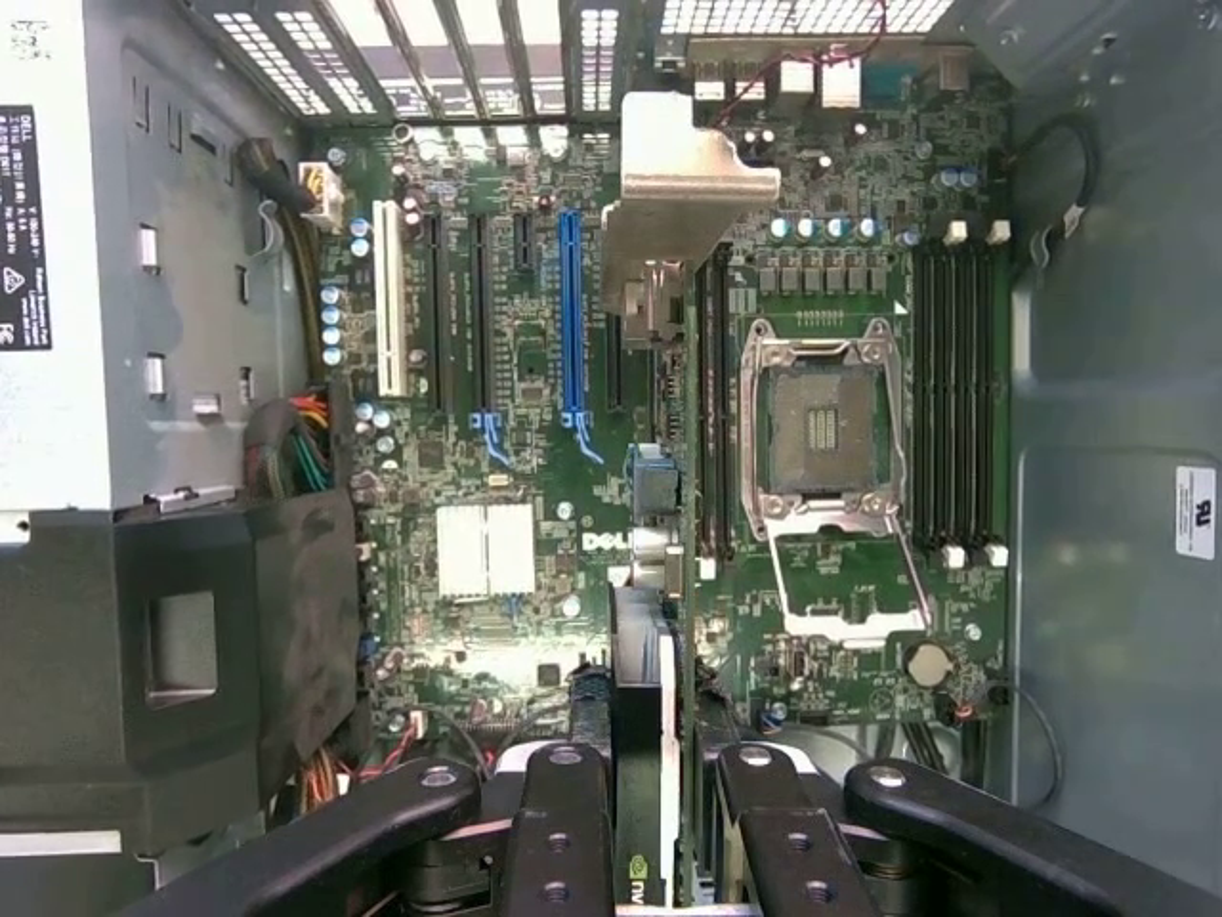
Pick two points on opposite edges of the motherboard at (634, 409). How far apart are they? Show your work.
Real size ≈ 30.5 cm
Endpoints: (352, 422), (1006, 394)
Size in pixels = √((1006 − 352)² + (422 − 394)²) = 655 px
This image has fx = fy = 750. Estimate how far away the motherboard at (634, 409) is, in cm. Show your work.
Depth = focal length × real size ÷ size in pixels = 750 × 30.5 ÷ 655 = 34.9 cm
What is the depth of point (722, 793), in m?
0.097
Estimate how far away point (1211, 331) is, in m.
0.236
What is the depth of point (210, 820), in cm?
22.7
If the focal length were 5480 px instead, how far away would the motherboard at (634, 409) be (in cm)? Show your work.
Depth = focal length × real size ÷ size in pixels = 5480 × 30.5 ÷ 655 = 255.2 cm
